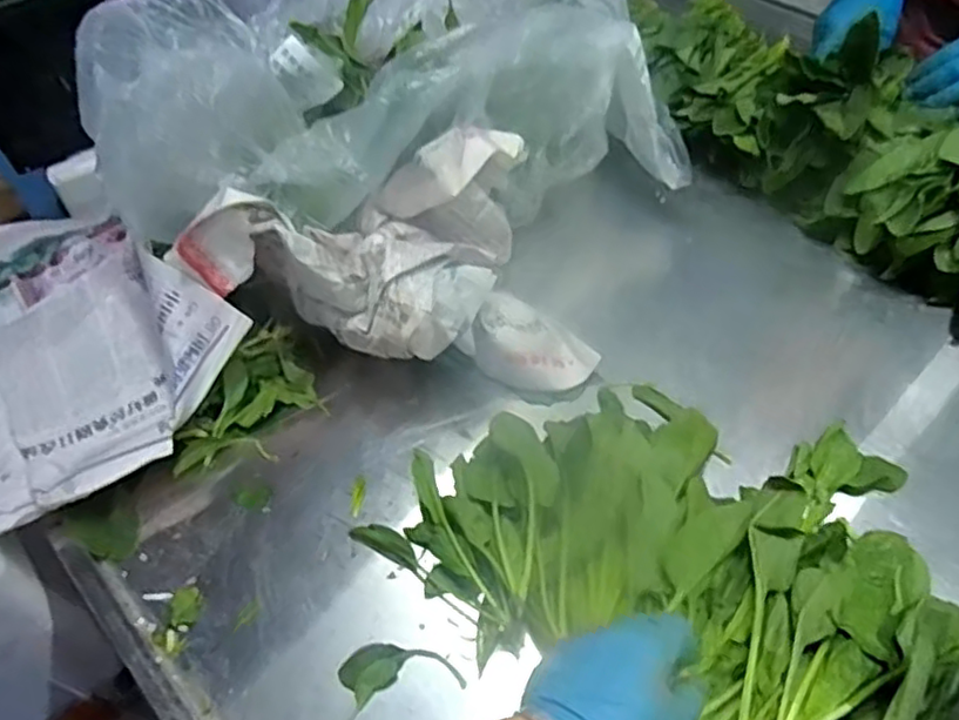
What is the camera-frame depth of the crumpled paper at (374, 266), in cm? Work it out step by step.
Edge pixels: (169, 253), (521, 159)
Physical span parallel to the image plane ≈ 32.4 cm
Apparent span = √((521 - 169)² + (253 - 159)²) = 364 px
Focal length ≈ 740 px
Depth = focal length · physical span / apparent span = 740 · 32.4 / 364 = 65.9 cm
